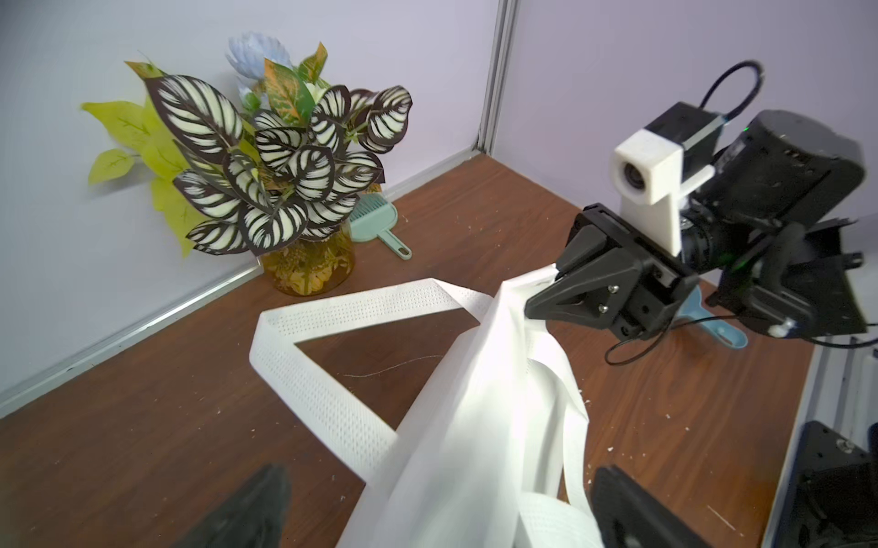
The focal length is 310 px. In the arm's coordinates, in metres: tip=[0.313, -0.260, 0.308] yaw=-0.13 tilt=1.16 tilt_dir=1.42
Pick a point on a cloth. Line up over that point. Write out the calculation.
Cloth: pixel (474, 426)
Spot straight below the gripper: (427, 539)
Offset right in the picture ≈ 0.018 m
Offset up in the picture ≈ 0.029 m
Picture right, in the arm's axes = (cos(yaw), sin(yaw)) = (cos(-0.13), sin(-0.13)) = (0.992, -0.130)
Picture up, in the arm's axes = (-sin(yaw), cos(yaw)) = (0.130, 0.992)
Move = offset right × picture right + offset up × picture up = 0.018 × (0.992, -0.130) + 0.029 × (0.130, 0.992) = (0.022, 0.026) m
Goal = tip + move = (0.313, -0.260) + (0.022, 0.026) = (0.335, -0.234) m
Distance to move = √(0.022² + 0.026²) = 0.034 m
Lined up before moving (within 0.02 m)? 0.034 ≥ 0.02, so no
